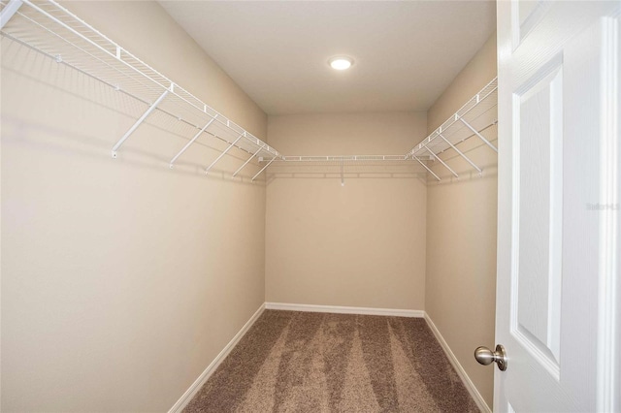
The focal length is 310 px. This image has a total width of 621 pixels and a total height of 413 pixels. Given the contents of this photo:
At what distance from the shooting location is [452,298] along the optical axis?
8.48 feet

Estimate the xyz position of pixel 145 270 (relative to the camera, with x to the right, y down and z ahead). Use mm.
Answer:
(-852, 327, 1588)

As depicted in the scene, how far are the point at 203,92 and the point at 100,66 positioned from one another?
875mm

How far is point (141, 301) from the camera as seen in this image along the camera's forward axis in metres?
1.56

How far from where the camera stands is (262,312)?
358 cm

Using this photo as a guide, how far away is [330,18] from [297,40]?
0.30 metres

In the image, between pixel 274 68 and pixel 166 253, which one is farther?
pixel 274 68

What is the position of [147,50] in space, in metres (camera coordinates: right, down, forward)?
(-0.83, -0.79, 1.56)

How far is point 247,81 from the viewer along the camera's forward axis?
106 inches

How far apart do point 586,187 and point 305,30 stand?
5.83 ft

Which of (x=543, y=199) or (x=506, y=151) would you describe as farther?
(x=506, y=151)

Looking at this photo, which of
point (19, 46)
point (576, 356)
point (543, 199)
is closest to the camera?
point (576, 356)

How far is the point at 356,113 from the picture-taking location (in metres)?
3.58

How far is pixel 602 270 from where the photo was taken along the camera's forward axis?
0.48 m

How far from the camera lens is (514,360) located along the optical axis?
758mm

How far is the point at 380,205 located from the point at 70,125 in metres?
2.97

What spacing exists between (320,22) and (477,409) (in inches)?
101

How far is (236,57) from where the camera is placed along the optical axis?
2.23m

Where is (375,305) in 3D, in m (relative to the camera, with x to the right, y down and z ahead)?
(0.76, 1.16, 3.60)

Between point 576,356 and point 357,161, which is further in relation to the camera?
point 357,161

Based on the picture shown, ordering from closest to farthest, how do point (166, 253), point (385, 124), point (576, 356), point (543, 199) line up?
point (576, 356) → point (543, 199) → point (166, 253) → point (385, 124)

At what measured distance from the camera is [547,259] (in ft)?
2.05

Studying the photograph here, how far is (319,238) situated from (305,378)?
167 cm
